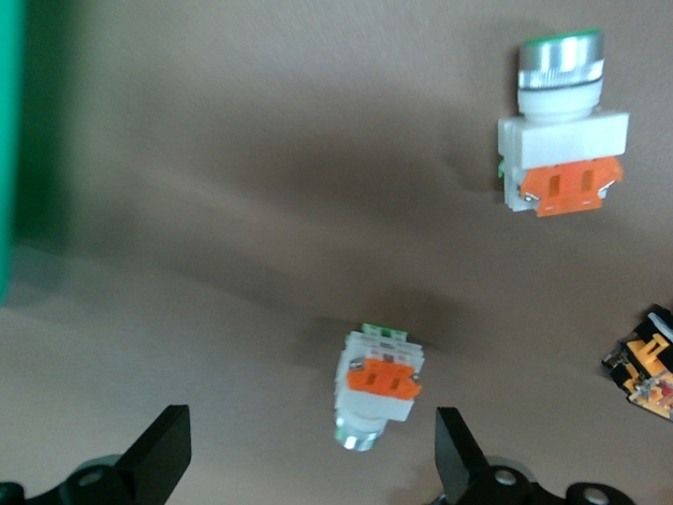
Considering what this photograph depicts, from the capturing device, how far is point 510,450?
25.4cm

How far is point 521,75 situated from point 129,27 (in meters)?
0.148

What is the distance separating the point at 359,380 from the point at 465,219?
0.091m

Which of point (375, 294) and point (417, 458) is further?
point (417, 458)

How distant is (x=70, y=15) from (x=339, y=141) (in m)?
0.110

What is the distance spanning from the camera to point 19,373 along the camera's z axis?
0.770 ft

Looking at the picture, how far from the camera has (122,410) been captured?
246mm

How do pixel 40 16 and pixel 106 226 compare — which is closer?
pixel 40 16

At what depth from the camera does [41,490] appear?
0.921ft

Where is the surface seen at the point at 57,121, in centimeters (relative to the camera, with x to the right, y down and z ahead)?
(-11.5, -5.4, 17.2)

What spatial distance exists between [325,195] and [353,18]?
0.229ft

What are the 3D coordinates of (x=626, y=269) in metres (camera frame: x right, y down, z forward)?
(0.140, 0.008, 0.198)

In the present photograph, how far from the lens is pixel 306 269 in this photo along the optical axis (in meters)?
0.202

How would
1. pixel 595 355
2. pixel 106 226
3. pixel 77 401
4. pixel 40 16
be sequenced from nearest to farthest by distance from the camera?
pixel 40 16
pixel 106 226
pixel 595 355
pixel 77 401

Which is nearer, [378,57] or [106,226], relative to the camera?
[378,57]

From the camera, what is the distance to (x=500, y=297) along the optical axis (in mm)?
207

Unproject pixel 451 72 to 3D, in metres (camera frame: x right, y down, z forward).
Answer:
(0.045, -0.071, 0.163)

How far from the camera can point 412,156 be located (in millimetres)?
178

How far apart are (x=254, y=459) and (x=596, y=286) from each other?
0.222 m

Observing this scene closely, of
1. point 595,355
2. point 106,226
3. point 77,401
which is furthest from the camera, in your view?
point 77,401

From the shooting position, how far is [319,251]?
0.650 ft

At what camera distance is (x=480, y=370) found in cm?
22.7
